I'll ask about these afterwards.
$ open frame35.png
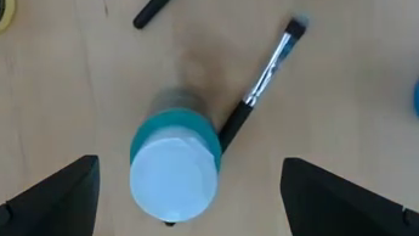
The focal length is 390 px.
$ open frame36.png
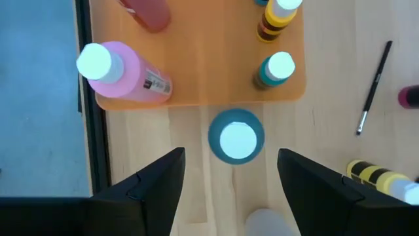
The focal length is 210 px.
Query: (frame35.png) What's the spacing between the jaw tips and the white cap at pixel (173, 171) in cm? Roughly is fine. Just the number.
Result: 1
